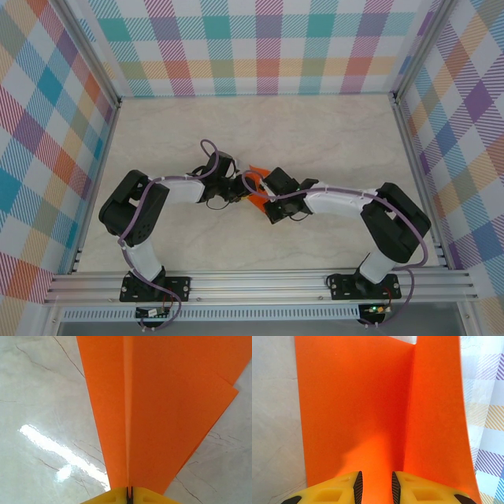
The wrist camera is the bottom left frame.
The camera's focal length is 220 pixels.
Input: How far must you still advance to be level with the sheet at 174,365?
Output: Moving straight along its axis, the tool tip reaches the level of the sheet at 174,365 after 33 millimetres.
Input: Where is the sheet at 174,365 left-right relative to the gripper fingers, and how far?
Output: The lateral shift required before the jaws line up with the sheet at 174,365 is 20 millimetres right.
Input: I want to point straight at the sheet at 174,365. In my camera view, up or down?
Output: Judging by the wrist camera, the tool tip reaches alignment with the sheet at 174,365 by moving up.
